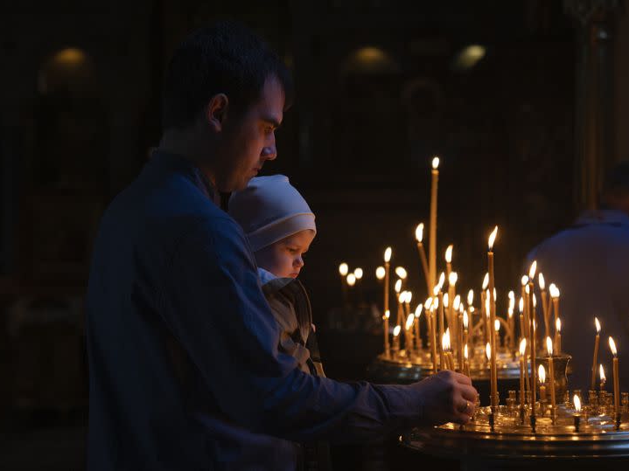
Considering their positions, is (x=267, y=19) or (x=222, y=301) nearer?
(x=222, y=301)

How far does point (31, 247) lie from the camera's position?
19.7 m

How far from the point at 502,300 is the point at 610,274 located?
912 centimetres

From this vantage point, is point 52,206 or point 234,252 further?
point 52,206

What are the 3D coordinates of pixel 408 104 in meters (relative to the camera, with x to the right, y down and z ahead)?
(1.18, -1.64, 25.08)

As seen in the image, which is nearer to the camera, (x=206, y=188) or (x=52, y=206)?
(x=206, y=188)

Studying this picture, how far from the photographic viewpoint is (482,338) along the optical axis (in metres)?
6.82

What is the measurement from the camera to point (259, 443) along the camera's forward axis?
296cm

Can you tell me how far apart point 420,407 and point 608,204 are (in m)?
4.61

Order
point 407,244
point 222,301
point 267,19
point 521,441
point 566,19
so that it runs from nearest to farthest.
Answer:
point 222,301, point 521,441, point 566,19, point 407,244, point 267,19

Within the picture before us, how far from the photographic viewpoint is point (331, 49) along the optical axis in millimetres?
25021

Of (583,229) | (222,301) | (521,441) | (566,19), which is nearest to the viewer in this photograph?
(222,301)

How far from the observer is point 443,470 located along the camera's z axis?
6.78m

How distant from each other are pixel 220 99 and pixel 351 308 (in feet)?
22.2

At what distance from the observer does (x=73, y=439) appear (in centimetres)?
1649

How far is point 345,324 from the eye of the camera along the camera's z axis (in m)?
9.45

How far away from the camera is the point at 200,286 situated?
8.97ft

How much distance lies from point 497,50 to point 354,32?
9049 millimetres

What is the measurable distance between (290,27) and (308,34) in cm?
30

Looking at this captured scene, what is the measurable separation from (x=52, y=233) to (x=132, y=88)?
5.01 m

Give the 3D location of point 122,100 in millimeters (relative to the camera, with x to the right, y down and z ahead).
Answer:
(-2330, -1649, 24389)

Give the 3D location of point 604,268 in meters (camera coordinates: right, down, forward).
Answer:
(1.02, 0.12, 7.05)

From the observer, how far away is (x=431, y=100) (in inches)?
980
